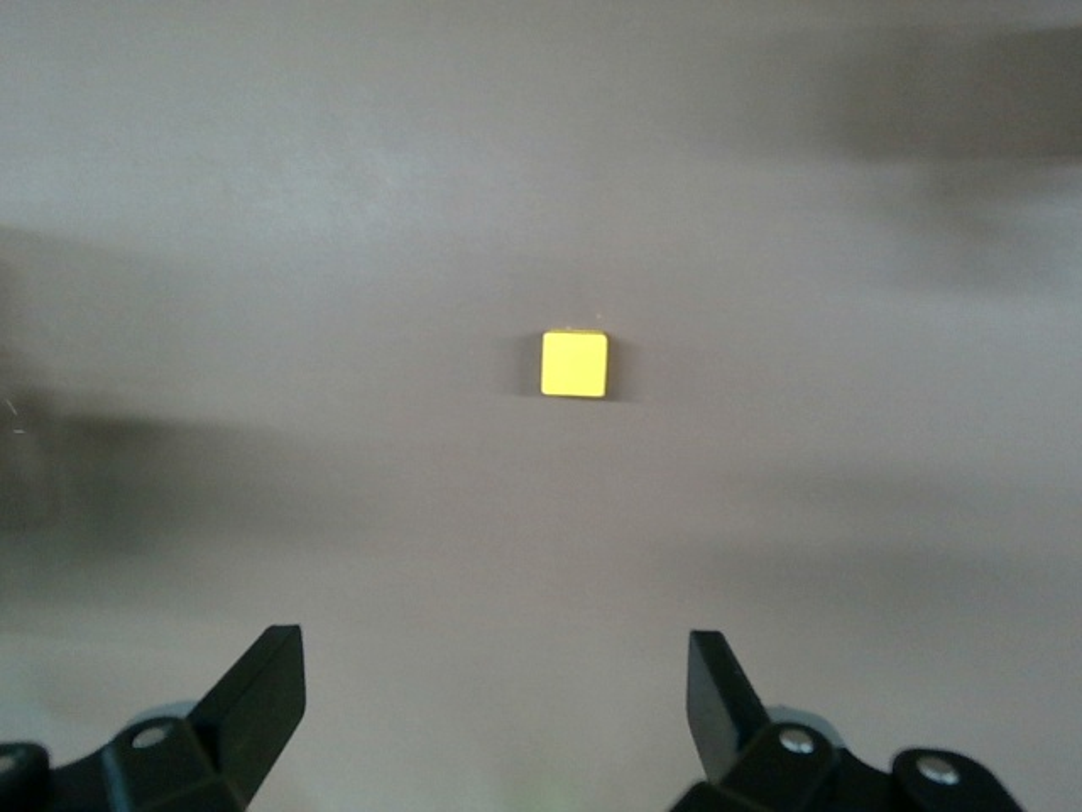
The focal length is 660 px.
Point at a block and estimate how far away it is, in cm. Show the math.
Pixel: (573, 362)
Edges: (541, 364), (607, 364)
Size in pixels = 607 − 541 = 66 px
Real size ≈ 5.3 cm
Distance = focal length × real size ÷ size in pixels = 660 × 5.3 ÷ 66 = 53.0 cm
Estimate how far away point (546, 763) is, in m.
0.646
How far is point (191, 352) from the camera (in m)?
0.605
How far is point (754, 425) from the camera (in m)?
0.567
